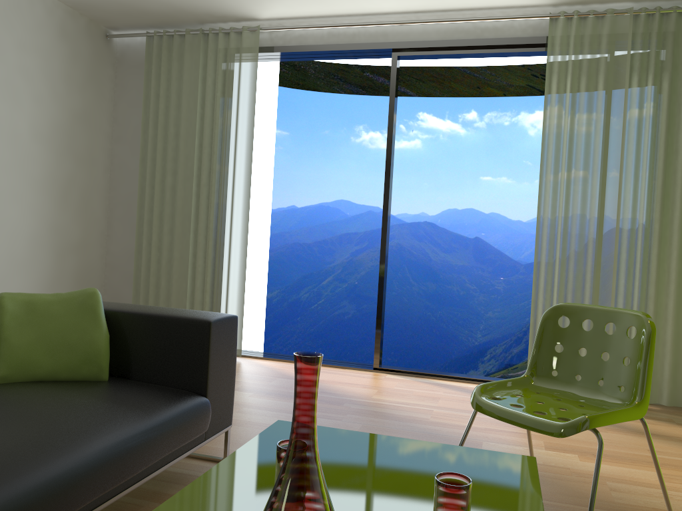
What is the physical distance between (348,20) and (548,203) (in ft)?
6.61

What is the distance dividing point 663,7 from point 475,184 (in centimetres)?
643

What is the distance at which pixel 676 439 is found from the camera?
10.4ft

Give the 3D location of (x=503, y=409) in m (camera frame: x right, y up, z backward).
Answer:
(0.55, -0.52, -2.01)

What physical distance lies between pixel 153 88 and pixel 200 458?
3345 mm

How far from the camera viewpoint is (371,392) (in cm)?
380

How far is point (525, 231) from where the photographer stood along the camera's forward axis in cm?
1005

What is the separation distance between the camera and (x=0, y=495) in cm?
130

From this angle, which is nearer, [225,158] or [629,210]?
[629,210]

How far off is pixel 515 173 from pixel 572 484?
828cm

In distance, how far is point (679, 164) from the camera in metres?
3.79

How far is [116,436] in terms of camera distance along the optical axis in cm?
170

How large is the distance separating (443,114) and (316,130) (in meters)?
2.29

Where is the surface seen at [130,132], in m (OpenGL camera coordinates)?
(-1.79, 1.05, -5.03)

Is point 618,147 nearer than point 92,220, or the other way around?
point 618,147

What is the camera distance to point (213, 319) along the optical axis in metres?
2.28

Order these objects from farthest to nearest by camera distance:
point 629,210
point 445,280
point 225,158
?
point 445,280 > point 225,158 > point 629,210

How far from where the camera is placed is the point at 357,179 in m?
10.6

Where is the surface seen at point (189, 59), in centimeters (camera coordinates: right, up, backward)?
(-121, 157, -473)

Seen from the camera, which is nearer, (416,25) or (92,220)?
(416,25)

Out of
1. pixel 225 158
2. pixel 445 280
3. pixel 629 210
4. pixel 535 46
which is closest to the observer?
pixel 629 210

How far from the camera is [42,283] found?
14.5 feet

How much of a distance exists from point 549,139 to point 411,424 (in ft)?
7.12
